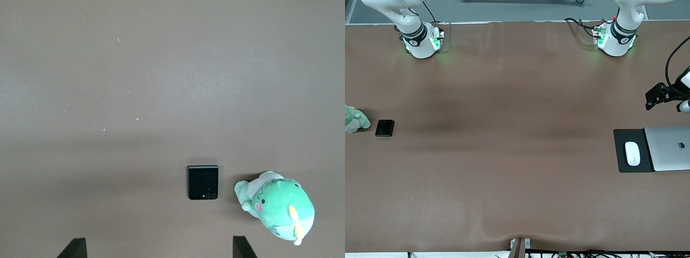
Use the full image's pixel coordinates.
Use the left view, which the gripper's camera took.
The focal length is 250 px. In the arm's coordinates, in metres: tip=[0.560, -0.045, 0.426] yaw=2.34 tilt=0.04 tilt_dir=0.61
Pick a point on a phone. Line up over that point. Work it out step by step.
Phone: pixel (203, 182)
Going straight down, the gripper lands at: (170, 148)
Gap right in the image ~ 0.075 m
Gap up in the image ~ -0.079 m
Image right, in the arm's axes = (cos(yaw), sin(yaw)) = (cos(2.34), sin(2.34)) = (-0.696, 0.718)
Image up, in the arm's axes = (-sin(yaw), cos(yaw)) = (-0.718, -0.696)
Move = gap right * image right + gap up * image up = 0.075 * (-0.696, 0.718) + (-0.079) * (-0.718, -0.696) = (0.005, 0.109) m
Target = tip + move = (0.560, -0.045) + (0.005, 0.109) = (0.565, 0.064) m
Length of the move = sqrt(0.005**2 + 0.109**2) = 0.109 m
Lined up before moving (within 0.02 m)? 0.109 >= 0.02, so no
